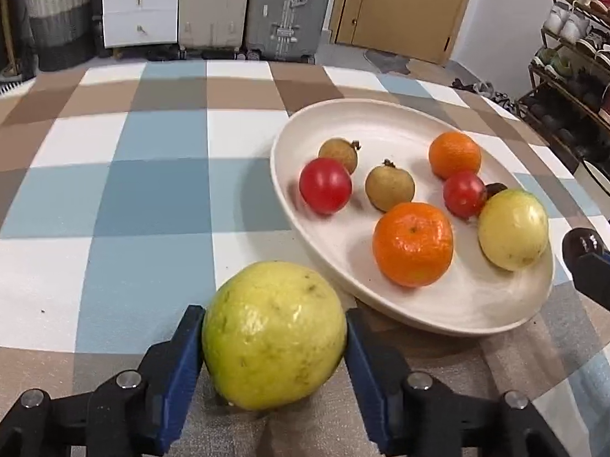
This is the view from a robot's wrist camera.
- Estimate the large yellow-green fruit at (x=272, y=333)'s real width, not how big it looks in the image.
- I'd say 46 mm.
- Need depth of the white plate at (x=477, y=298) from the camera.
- The white plate at (x=477, y=298) sits about 165 mm away.
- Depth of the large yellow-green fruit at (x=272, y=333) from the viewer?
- Approximately 92 mm.
